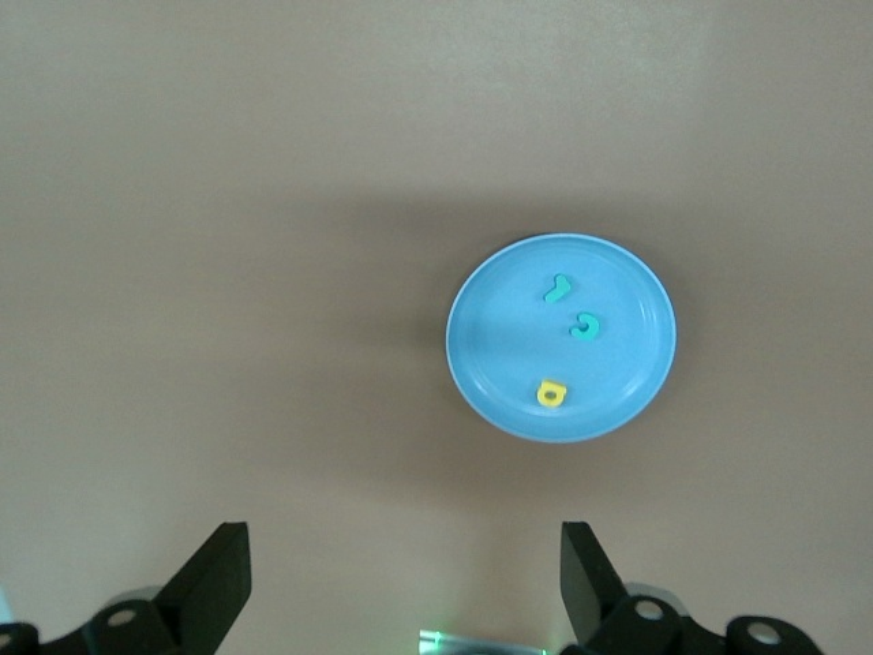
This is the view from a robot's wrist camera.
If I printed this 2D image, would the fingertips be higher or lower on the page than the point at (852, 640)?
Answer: higher
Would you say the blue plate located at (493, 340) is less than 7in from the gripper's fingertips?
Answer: no
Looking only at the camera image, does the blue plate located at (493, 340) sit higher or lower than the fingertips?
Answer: higher
